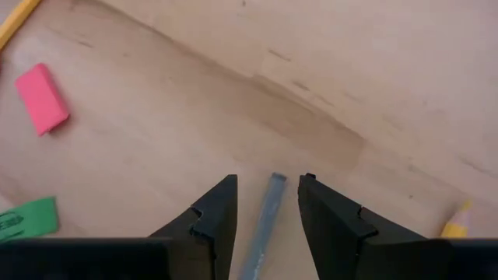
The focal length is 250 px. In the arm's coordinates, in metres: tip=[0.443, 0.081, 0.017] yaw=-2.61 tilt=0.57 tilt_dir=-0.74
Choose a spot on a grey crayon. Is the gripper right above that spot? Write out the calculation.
Grey crayon: at (265, 222)
Spot straight below the gripper: (275, 185)
Error right in the image ≈ -0.004 m
Error up in the image ≈ -0.019 m
Image right, in the arm's axes = (cos(yaw), sin(yaw)) = (cos(-2.61), sin(-2.61)) = (-0.862, -0.507)
Image up, in the arm's axes = (-sin(yaw), cos(yaw)) = (0.507, -0.862)
Move = error right × image right + error up × image up = -0.004 × (-0.862, -0.507) + (-0.019) × (0.507, -0.862) = (-0.006, 0.018) m
Goal = tip + move = (0.443, 0.081) + (-0.006, 0.018) = (0.437, 0.099) m
Length of the move = √((-0.006)² + 0.018²) = 0.019 m
Lined up (within 0.02 m)? 0.019 < 0.02, so yes
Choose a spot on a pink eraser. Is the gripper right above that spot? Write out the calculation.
Pink eraser: at (41, 98)
Spot straight below the gripper: (275, 185)
Error right in the image ≈ -0.145 m
Error up in the image ≈ 0.053 m
Image right, in the arm's axes = (cos(yaw), sin(yaw)) = (cos(-2.61), sin(-2.61)) = (-0.862, -0.507)
Image up, in the arm's axes = (-sin(yaw), cos(yaw)) = (0.507, -0.862)
Move = error right × image right + error up × image up = -0.145 × (-0.862, -0.507) + 0.053 × (0.507, -0.862) = (0.152, 0.028) m
Goal = tip + move = (0.443, 0.081) + (0.152, 0.028) = (0.595, 0.109) m
Length of the move = √(0.152² + 0.028²) = 0.155 m
Lined up (within 0.02 m)? 0.155 ≥ 0.02, so no
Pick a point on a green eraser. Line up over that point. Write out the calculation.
Green eraser: at (25, 219)
Spot straight below the gripper: (275, 185)
Error right in the image ≈ -0.144 m
Error up in the image ≈ -0.021 m
Image right, in the arm's axes = (cos(yaw), sin(yaw)) = (cos(-2.61), sin(-2.61)) = (-0.862, -0.507)
Image up, in the arm's axes = (-sin(yaw), cos(yaw)) = (0.507, -0.862)
Move = error right × image right + error up × image up = -0.144 × (-0.862, -0.507) + (-0.021) × (0.507, -0.862) = (0.113, 0.091) m
Goal = tip + move = (0.443, 0.081) + (0.113, 0.091) = (0.556, 0.172) m
Length of the move = √(0.113² + 0.091²) = 0.145 m
Lined up before moving (within 0.02 m)? 0.145 ≥ 0.02, so no
